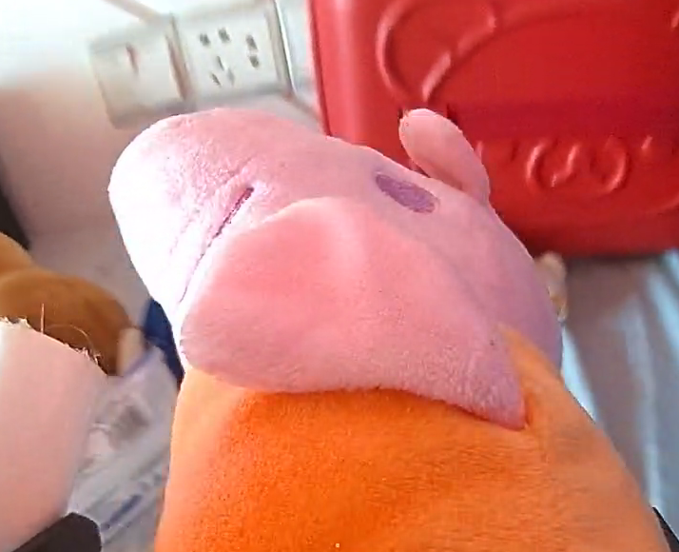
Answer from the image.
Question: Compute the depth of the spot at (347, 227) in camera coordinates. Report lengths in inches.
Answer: It's roughly 4.0 in from the lens.

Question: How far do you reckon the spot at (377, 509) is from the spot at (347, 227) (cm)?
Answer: It comes to 4.9 cm.

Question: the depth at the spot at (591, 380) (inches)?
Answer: Depth: 12.1 in.

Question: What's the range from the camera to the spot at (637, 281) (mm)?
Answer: The spot at (637, 281) sits about 361 mm away.

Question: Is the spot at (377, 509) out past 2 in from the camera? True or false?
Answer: True

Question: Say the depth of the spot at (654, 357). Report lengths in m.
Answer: 0.310 m.

